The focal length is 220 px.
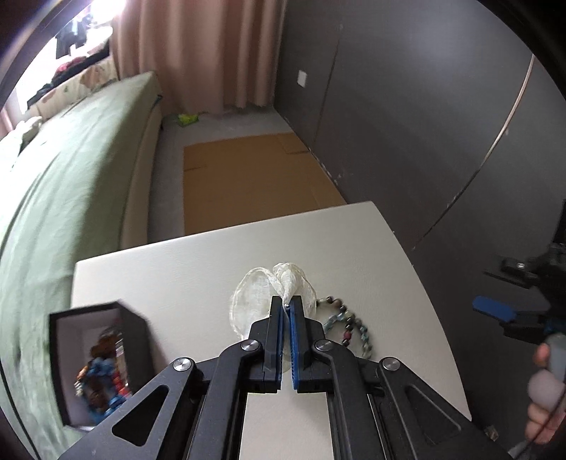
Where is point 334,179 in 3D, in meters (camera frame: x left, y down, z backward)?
(-0.226, -0.304, -0.954)

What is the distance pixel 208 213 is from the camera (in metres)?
0.802

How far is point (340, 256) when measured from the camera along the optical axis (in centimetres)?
24.3

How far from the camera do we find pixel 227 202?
839 millimetres

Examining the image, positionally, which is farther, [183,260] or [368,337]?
[183,260]

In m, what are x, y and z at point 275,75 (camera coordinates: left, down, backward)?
(0.068, -1.174, -1.159)

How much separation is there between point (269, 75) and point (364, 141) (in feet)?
3.070

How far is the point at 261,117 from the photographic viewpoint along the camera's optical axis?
1.284 meters

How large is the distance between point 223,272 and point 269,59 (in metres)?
1.429

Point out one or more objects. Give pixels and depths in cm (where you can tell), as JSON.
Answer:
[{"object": "dark wall", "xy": [407, 106], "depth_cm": 46.2}, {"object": "black jewelry box", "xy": [103, 357]}, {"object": "green bed", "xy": [60, 184]}, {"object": "white table", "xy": [163, 272], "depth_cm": 20.8}, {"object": "sheer white organza pouch", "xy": [255, 294], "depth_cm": 12.8}]

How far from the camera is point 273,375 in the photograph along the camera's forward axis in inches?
2.67

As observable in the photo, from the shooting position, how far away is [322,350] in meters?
0.075

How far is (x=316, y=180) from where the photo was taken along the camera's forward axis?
3.160ft

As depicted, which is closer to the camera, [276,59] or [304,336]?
[304,336]

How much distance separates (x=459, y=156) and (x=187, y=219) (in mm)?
905

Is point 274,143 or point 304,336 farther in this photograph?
point 274,143

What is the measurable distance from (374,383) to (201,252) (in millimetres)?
212

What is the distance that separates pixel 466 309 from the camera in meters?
0.425
